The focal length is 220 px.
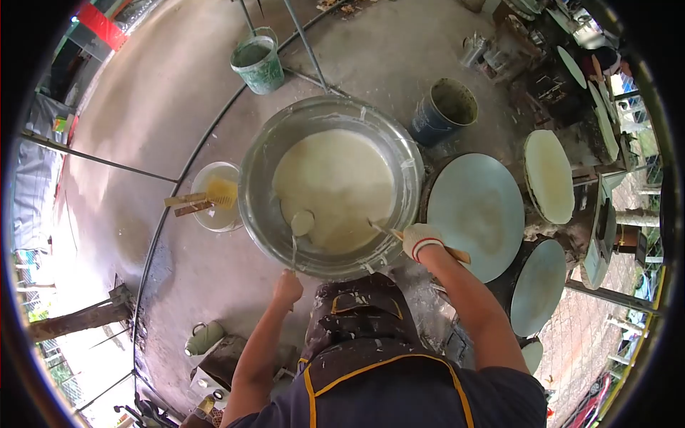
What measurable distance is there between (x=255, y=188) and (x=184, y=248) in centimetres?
114.4

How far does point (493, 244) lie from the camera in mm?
564

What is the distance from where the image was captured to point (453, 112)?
4.235ft

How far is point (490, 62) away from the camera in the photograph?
125.0cm

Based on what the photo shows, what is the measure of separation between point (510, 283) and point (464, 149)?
126.5cm

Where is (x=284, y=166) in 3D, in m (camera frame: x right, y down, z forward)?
(-0.214, -0.179, 0.744)

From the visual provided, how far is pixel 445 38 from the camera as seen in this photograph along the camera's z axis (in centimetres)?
149.0

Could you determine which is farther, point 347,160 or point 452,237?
point 347,160

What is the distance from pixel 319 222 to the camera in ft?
2.531

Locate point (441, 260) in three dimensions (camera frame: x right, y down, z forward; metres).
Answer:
(0.196, 0.086, 0.406)

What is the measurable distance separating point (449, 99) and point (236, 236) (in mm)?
1665

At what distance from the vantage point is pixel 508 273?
0.589 metres

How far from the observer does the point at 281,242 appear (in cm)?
71.8

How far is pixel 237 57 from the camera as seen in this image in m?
1.136

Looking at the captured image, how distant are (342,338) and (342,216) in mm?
466

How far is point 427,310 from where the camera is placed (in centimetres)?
141.0

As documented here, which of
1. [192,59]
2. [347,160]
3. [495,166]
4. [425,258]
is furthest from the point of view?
[192,59]

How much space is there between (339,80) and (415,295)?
162.1cm

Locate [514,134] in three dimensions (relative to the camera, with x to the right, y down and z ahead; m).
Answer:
(1.549, -0.760, 1.443)

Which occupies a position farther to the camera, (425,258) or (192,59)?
(192,59)

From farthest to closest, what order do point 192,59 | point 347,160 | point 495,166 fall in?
point 192,59, point 347,160, point 495,166

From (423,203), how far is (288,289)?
1.369 ft
